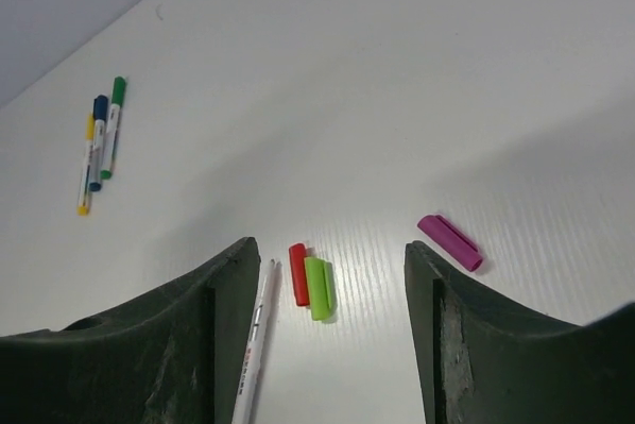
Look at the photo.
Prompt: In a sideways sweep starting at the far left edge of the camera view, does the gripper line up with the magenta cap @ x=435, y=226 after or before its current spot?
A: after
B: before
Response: A

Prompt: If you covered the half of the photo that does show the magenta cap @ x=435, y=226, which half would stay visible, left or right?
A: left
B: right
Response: A

